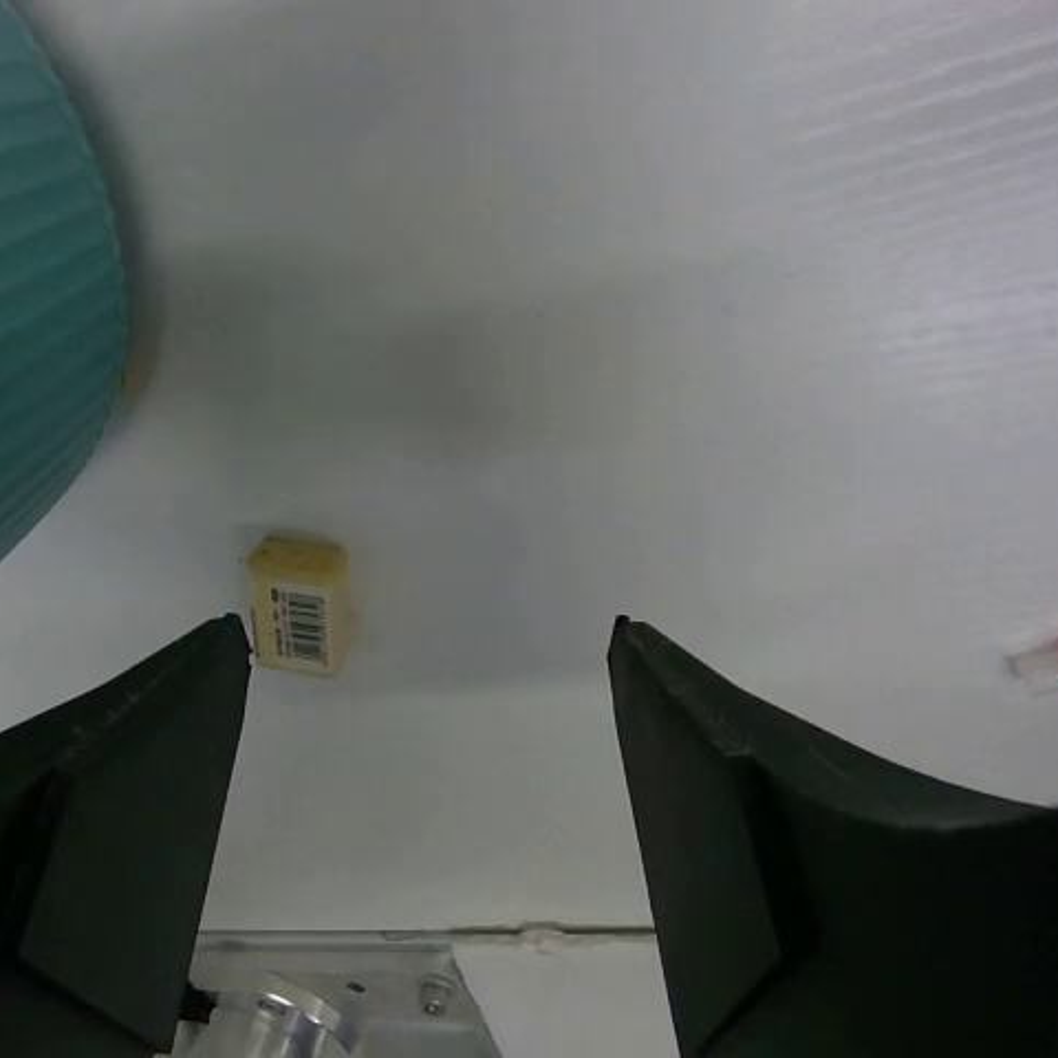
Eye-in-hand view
Q: Someone facing the camera is told to glance toward the tiny beige eraser at (296, 574). With 12 o'clock straight ahead, should they glance nearer 9 o'clock or 3 o'clock?
A: 3 o'clock
Q: Does a leftward nudge carry the tiny beige eraser at (296, 574) toward the centre or away from the centre of the image?
A: Away from the centre
